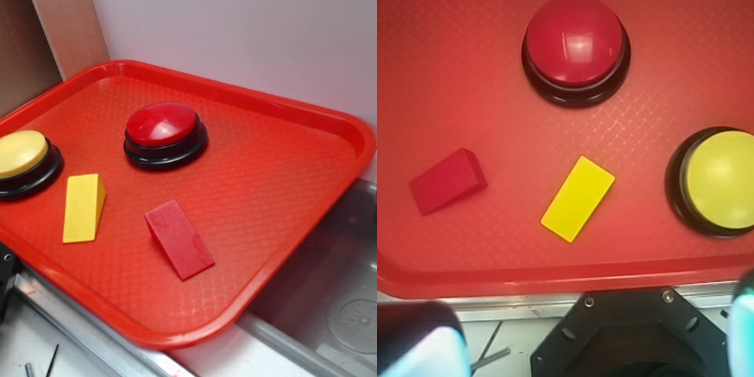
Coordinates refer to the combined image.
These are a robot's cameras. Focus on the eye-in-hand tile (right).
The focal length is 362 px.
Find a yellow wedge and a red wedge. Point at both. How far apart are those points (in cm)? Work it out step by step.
Yellow wedge: pixel (578, 197), depth ≈ 27.0 cm
Red wedge: pixel (447, 180), depth ≈ 27.1 cm
Gap in the image plane ≈ 10.1 cm
Depth gap = 27.1 - 27.0 = 0.1 cm
Distance = √(gap in the image plane² + depth gap²) = √(10.1² + 0.1²) = 10.1 cm
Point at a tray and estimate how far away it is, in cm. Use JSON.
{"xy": [390, 57], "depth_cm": 29.0}
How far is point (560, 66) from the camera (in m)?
0.26
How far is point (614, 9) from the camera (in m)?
0.30
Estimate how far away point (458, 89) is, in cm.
28.9
